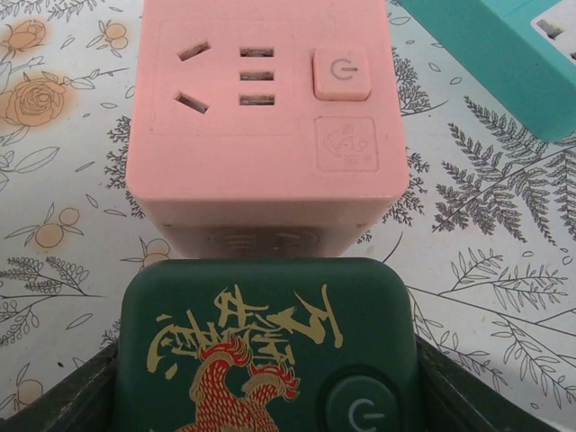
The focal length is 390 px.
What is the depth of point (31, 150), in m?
0.175
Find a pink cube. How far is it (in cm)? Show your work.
Location: (263, 118)
Edges: (131, 128), (401, 128)
Span in pixels = 401 − 131 = 270 px
Physical span ≈ 5.8 cm
Depth = focal length × physical span ÷ span in pixels = 390 × 5.8 ÷ 270 = 8.4 cm
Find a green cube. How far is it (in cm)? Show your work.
Location: (263, 334)
Edges: (120, 345), (415, 345)
Span in pixels = 415 − 120 = 295 px
Physical span ≈ 5.6 cm
Depth = focal length × physical span ÷ span in pixels = 390 × 5.6 ÷ 295 = 7.4 cm
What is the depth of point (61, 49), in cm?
19.2
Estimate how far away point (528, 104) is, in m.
0.176
